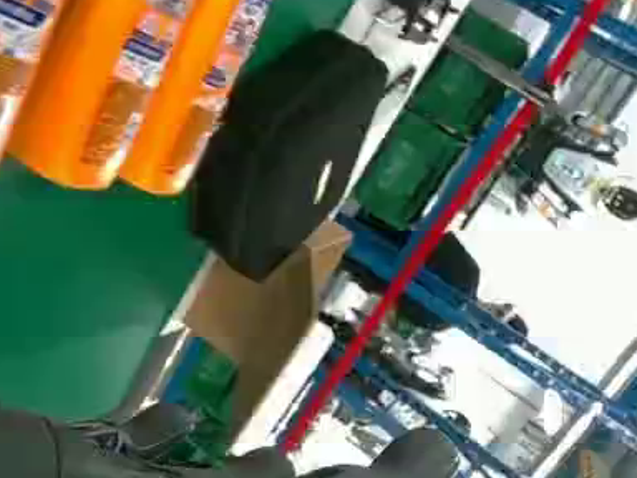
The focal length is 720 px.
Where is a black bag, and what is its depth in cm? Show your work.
Location: (271, 183)
Endpoints: (231, 264), (341, 35)
Size in pixels = sqrt((341 - 231)**2 + (264 - 35)**2) = 254 px
Real size ~ 29.2 cm
Distance from the camera = focal length * real size / size in pixels = 720 * 29.2 / 254 = 82.8 cm
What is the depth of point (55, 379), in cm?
83.2
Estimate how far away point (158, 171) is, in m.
0.575
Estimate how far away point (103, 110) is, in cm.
46.7
